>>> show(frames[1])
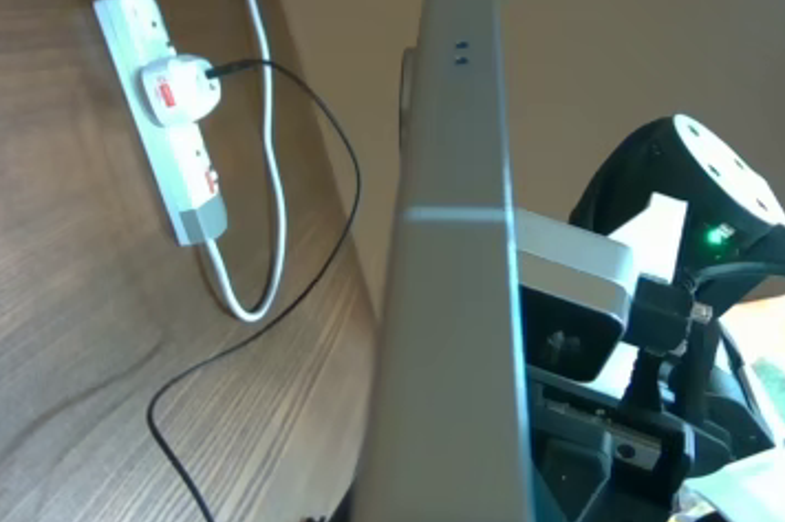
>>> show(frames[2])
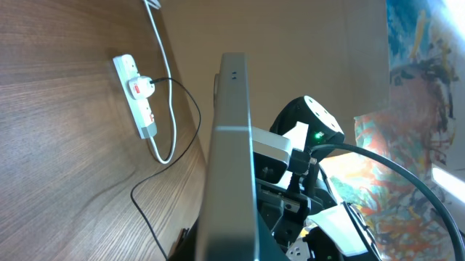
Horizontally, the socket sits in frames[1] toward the left.
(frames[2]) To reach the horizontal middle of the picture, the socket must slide right.
